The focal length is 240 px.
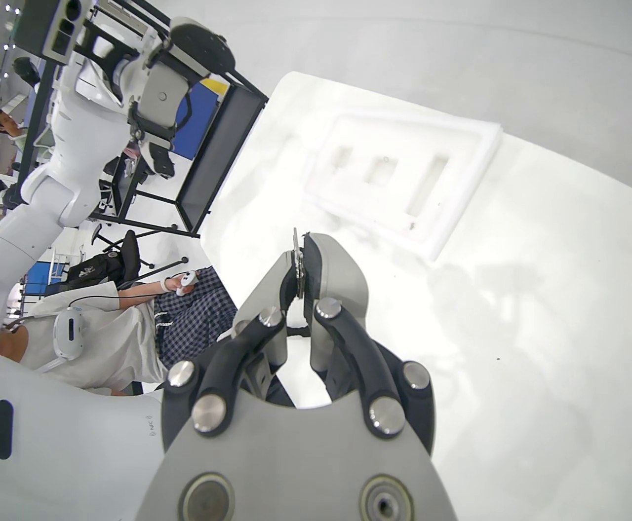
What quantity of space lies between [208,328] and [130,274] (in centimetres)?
123.8

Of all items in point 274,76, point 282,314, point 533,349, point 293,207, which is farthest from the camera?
point 274,76

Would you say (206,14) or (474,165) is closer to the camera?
(474,165)

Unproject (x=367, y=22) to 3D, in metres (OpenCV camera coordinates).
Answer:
(0.356, -1.342, 1.272)

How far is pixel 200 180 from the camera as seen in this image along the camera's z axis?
130.9 cm

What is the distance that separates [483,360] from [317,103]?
0.61 m

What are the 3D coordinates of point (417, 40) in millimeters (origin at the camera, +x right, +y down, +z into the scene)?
(551, -1050, 1075)

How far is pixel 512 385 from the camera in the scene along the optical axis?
286 mm

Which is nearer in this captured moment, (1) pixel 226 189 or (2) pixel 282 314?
(2) pixel 282 314

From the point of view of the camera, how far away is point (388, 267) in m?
0.41

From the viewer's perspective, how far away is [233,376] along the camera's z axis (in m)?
0.07

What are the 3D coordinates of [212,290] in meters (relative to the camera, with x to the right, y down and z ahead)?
(-0.368, 0.146, 0.910)

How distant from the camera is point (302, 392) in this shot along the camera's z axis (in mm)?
477

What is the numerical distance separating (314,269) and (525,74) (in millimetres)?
1285

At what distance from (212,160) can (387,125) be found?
3.612ft

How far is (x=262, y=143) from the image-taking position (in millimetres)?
663

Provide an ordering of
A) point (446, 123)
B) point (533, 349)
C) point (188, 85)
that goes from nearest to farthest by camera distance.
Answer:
point (188, 85), point (533, 349), point (446, 123)

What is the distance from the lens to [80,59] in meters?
0.27

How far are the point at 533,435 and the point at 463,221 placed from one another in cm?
29.7

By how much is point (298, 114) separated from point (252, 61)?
1.92m

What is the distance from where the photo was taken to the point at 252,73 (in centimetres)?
190.4

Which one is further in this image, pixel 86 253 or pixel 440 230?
pixel 86 253

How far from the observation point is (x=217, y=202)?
772 millimetres
